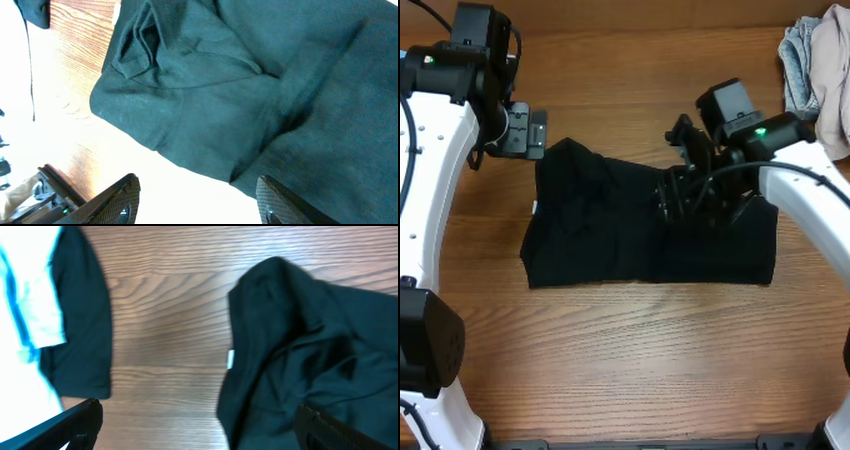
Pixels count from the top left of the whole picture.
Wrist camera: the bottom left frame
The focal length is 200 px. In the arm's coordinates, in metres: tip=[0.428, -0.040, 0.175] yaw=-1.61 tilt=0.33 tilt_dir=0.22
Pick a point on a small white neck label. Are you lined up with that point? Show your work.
Small white neck label: pixel (230, 358)
Spot straight below the gripper: (210, 344)
Error right in the image ≈ 0.027 m
Error up in the image ≈ -0.018 m
Image right, in the arm's axes = (cos(yaw), sin(yaw)) = (cos(-1.61), sin(-1.61)) = (-0.039, -0.999)
Image up, in the arm's axes = (-sin(yaw), cos(yaw)) = (0.999, -0.039)
Move = error right × image right + error up × image up = 0.027 × (-0.039, -0.999) + (-0.018) × (0.999, -0.039) = (-0.019, -0.026) m
Goal = tip + move = (0.428, -0.040) + (-0.019, -0.026) = (0.409, -0.066) m
Length of the move = √((-0.019)² + (-0.026)²) = 0.032 m
Lined up (within 0.02 m)? 0.032 ≥ 0.02, so no
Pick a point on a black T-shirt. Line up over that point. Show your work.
Black T-shirt: pixel (311, 350)
Spot straight below the gripper: (210, 344)
Error right in the image ≈ 0.122 m
Error up in the image ≈ 0.000 m
Image right, in the arm's axes = (cos(yaw), sin(yaw)) = (cos(-1.61), sin(-1.61)) = (-0.039, -0.999)
Image up, in the arm's axes = (-sin(yaw), cos(yaw)) = (0.999, -0.039)
Move = error right × image right + error up × image up = 0.122 × (-0.039, -0.999) + 0.000 × (0.999, -0.039) = (-0.005, -0.122) m
Goal = tip + move = (0.428, -0.040) + (-0.005, -0.122) = (0.423, -0.162) m
Length of the move = √((-0.005)² + (-0.122)²) = 0.122 m
Lined up before the move (within 0.02 m)? 0.122 ≥ 0.02, so no
